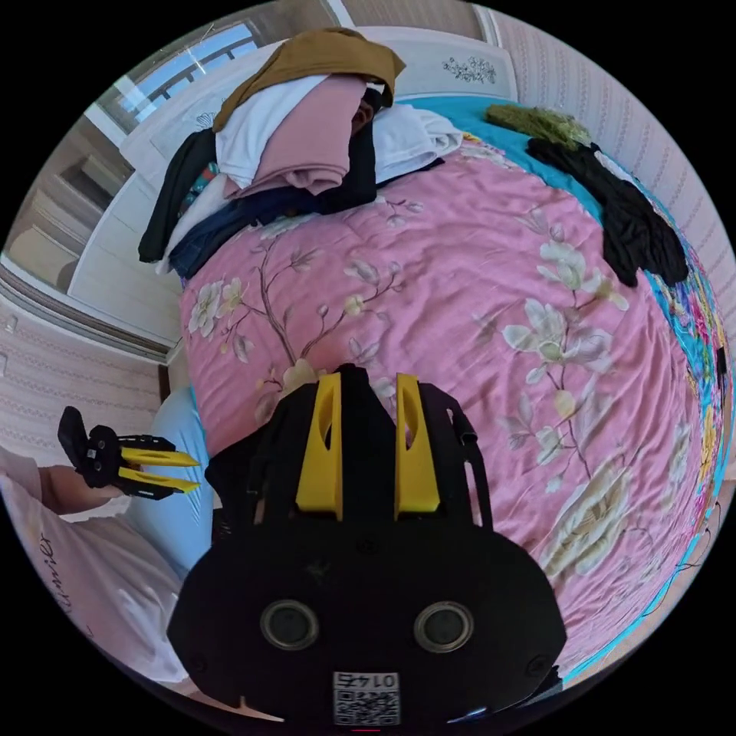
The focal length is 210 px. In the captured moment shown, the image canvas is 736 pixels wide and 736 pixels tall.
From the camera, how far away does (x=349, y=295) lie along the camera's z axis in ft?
0.717

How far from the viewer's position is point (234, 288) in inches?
10.24

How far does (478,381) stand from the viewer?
183 millimetres

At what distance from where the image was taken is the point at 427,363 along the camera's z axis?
19.4 cm

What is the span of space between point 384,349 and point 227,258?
1.057ft

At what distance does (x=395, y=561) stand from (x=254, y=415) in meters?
0.229

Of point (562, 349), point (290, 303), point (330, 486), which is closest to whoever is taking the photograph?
point (330, 486)

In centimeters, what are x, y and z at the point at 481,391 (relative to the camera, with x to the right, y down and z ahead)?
(10.1, 1.4, 18.1)

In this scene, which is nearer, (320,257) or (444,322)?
(444,322)

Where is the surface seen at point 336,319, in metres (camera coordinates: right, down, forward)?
(-0.036, -0.059, 0.216)

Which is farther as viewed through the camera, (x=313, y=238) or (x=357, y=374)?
(x=313, y=238)

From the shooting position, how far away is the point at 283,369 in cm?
22.0

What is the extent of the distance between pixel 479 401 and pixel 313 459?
0.529ft

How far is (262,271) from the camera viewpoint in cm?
25.3

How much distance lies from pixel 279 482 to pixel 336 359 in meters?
0.154

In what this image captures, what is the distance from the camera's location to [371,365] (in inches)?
7.95

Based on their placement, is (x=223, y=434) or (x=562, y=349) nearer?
(x=562, y=349)

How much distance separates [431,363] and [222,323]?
0.280 metres

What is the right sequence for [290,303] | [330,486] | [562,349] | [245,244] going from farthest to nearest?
[245,244] → [290,303] → [562,349] → [330,486]

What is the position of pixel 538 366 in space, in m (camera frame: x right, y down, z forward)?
(0.164, -0.009, 0.172)

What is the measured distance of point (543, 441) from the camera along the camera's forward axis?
159 mm

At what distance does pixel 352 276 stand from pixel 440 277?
96 millimetres

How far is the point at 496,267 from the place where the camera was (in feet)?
0.638
